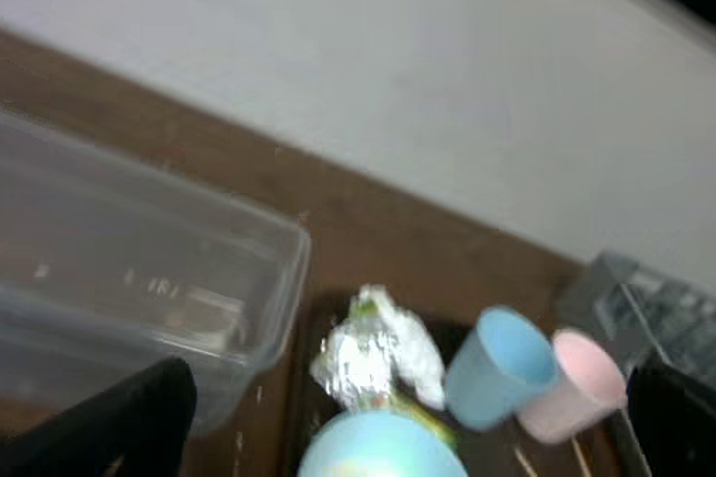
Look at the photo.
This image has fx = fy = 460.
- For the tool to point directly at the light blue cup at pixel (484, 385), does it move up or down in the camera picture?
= down
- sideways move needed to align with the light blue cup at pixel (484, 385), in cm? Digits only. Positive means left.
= -5.4
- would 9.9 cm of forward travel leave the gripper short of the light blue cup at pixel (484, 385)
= Yes.
